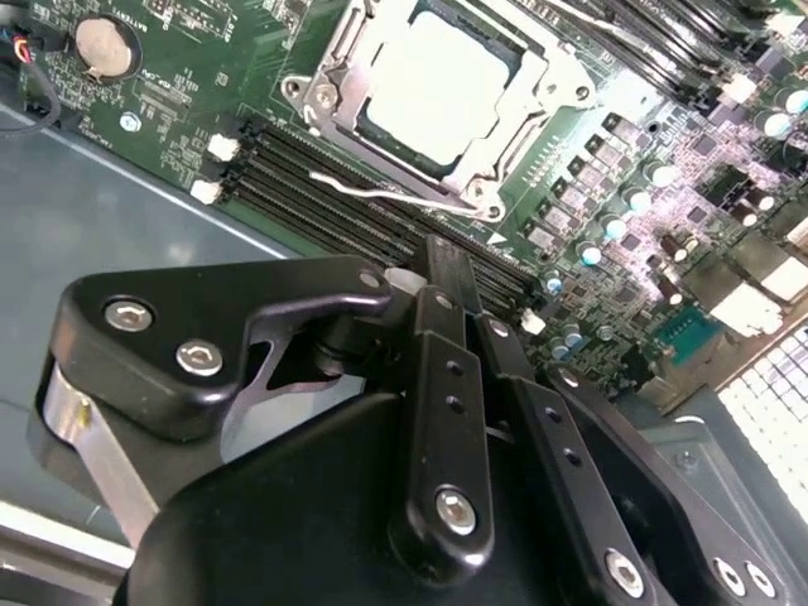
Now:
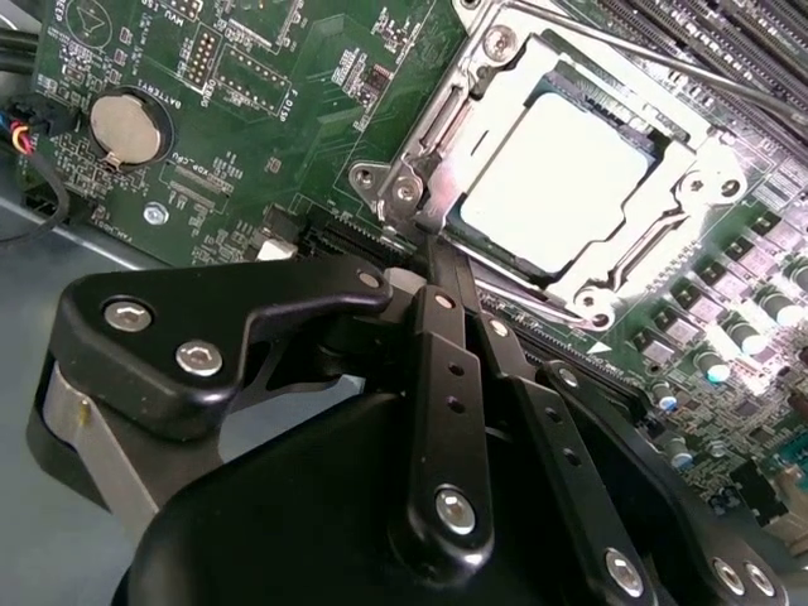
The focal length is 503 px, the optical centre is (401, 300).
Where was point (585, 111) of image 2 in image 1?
[456, 27]
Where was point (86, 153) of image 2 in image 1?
[73, 70]
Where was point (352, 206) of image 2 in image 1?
[286, 113]
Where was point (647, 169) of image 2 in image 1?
[509, 75]
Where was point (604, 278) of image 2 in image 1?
[490, 172]
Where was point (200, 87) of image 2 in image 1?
[161, 14]
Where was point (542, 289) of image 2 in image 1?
[439, 181]
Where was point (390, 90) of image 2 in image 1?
[308, 14]
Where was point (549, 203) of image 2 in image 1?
[436, 105]
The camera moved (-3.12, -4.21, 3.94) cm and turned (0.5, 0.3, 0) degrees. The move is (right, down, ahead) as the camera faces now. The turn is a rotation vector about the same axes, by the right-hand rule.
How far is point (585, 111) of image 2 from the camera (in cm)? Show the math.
In image 1: (456, 27)
Lens distortion: small
Without the rotation = (456, 27) rotated by (-0.5, -0.3, 0) degrees = (453, 33)
Parallax in x = 453 - 585 = -132 px
Pixels from centre = 453 - 401 = 52 px
Depth = (focal length * move right - pixels from centre * move ahead) / parallax = (503 * (-3.12) - 52 * 3.94) / (-132) = (-1569.36 - 204.88) / (-132) = -1774.24 / (-132) = 13.4 cm
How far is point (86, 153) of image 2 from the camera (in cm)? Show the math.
In image 1: (73, 70)
Lens distortion: small
Without the rotation = (73, 70) rotated by (-0.5, -0.3, 0) degrees = (71, 75)
Parallax in y = 75 - 153 = -78 px
Pixels from centre = 75 - 300 = -225 px
Depth = (focal length * move down - pixels from centre * move ahead) / parallax = (503 * (-4.21) - (-225) * 3.94) / (-78) = (-2117.63 - (-886.5)) / (-78) = -1231.13 / (-78) = 15.8 cm
